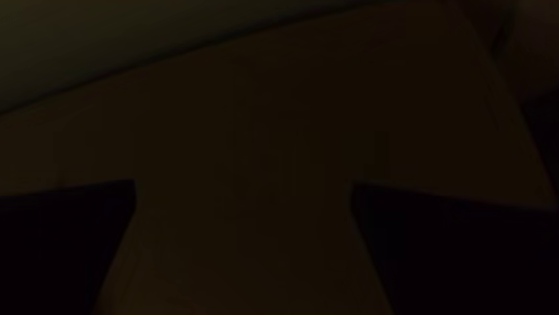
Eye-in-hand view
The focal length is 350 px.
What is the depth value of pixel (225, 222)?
34.7 cm
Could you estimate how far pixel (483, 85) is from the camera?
35.4 cm
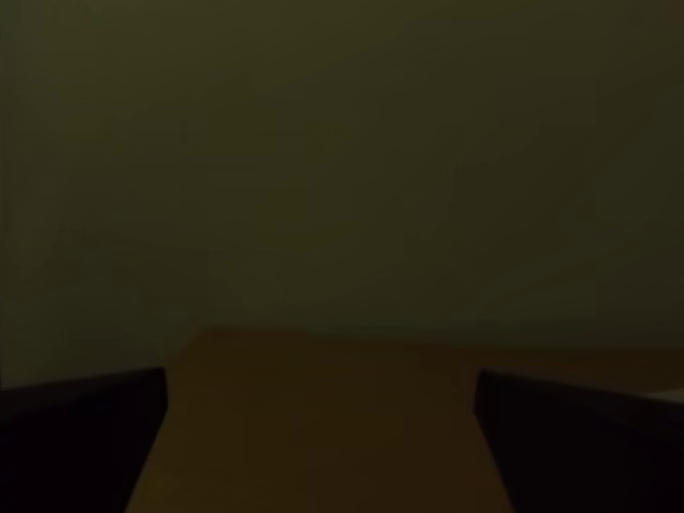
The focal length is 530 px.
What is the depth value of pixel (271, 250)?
59.8 cm
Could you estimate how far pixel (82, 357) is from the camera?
65.9 cm
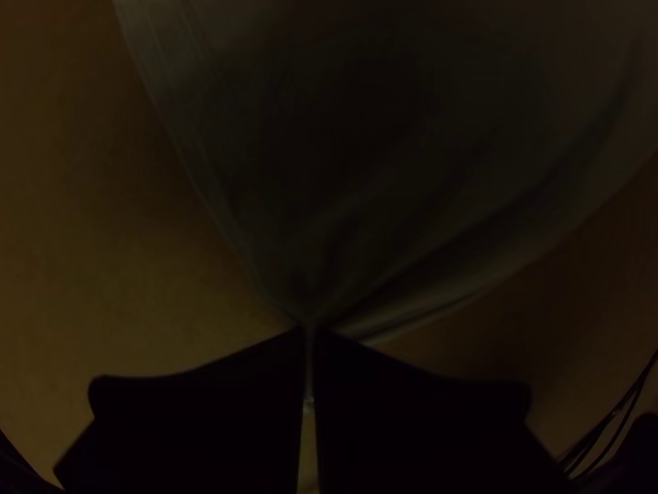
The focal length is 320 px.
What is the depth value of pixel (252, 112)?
9.2 cm
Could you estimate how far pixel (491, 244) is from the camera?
10.5 cm
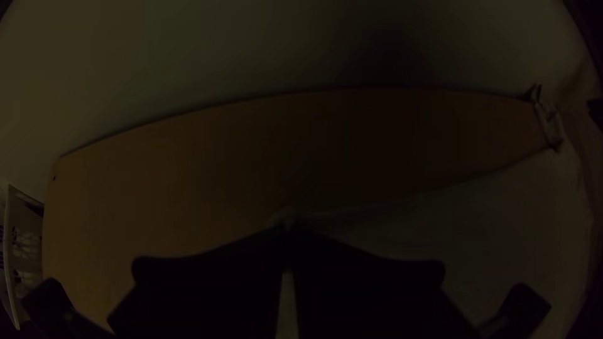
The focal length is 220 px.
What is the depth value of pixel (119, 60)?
11.6 cm
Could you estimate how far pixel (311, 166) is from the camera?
13.1 cm
